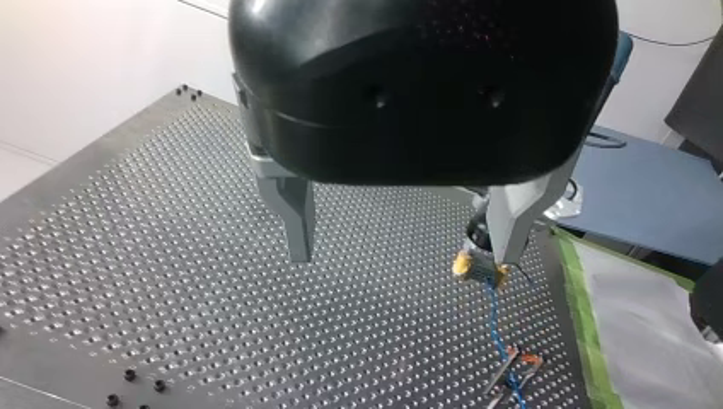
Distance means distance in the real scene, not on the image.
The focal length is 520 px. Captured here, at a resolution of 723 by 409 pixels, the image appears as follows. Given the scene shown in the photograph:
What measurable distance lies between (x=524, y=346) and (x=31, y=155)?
1.721m

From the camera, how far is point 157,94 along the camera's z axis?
5.211 feet

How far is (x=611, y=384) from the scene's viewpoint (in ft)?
2.395

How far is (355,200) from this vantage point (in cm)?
91.0

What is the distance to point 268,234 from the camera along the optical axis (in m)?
0.752

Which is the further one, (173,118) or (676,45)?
(676,45)

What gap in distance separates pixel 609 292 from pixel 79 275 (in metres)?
0.849

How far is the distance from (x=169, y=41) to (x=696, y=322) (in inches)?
58.23

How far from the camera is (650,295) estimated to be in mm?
997

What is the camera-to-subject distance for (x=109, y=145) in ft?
2.627

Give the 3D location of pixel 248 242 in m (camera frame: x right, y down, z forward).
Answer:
(-0.166, 0.031, 0.722)

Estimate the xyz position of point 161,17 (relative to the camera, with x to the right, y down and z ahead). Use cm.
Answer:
(-57.2, -56.3, 144.2)

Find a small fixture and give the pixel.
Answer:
(512, 375)

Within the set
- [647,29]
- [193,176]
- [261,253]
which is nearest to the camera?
[261,253]

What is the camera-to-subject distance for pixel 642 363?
80.7 cm

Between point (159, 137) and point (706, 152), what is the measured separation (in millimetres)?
1433

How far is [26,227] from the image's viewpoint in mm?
610

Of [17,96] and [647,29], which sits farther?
[17,96]

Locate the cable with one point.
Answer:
(493, 326)

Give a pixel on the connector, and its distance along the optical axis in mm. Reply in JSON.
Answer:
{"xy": [478, 270], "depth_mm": 646}
